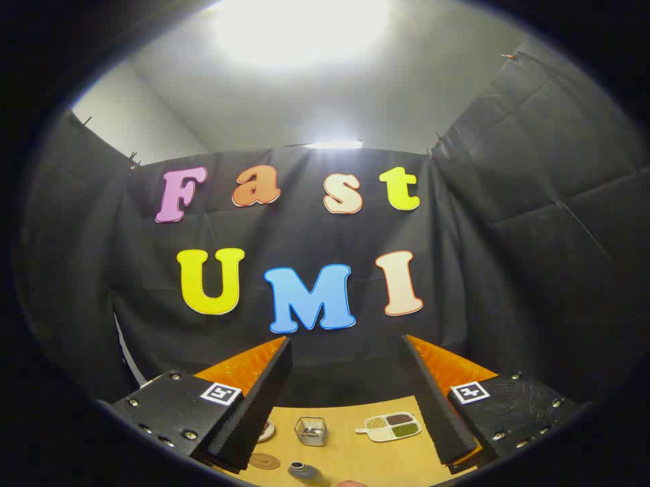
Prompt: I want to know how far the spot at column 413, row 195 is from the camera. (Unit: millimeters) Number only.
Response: 997

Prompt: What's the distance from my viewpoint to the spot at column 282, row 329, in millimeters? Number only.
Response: 769

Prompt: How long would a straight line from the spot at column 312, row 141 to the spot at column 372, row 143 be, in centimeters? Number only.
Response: 89.7

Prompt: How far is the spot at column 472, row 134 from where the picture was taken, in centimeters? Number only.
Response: 64.9

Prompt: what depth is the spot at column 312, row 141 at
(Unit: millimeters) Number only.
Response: 2966

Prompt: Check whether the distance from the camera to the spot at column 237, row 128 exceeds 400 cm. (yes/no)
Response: No.

